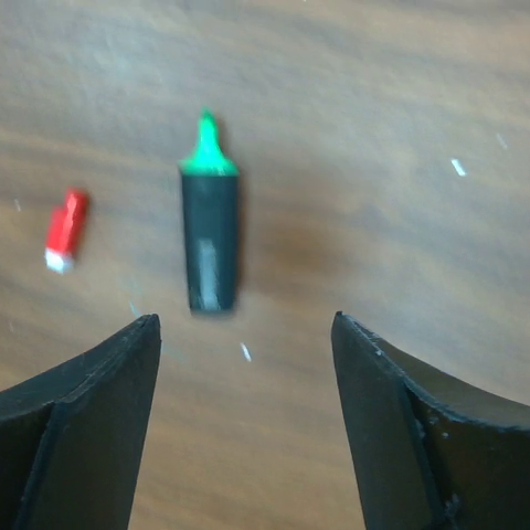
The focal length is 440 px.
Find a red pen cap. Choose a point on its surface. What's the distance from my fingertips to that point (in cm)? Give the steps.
Where the fingertips would meet: pixel (244, 324), depth ≈ 14.9 cm
Red pen cap: pixel (64, 230), depth ≈ 22.0 cm
Ahead = object depth - fingertip depth = 22.0 - 14.9 = 7.1 cm
Right of the fingertips ≈ -9.2 cm
Down from the fingertips ≈ -3.9 cm
Distance = sqrt(ahead^2 + right^2 + down^2) = sqrt(7.1^2 + (-9.2)^2 + (-3.9)^2) = 12.3 cm
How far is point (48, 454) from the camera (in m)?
0.07
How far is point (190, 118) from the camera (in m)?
0.21
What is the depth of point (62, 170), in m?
0.23
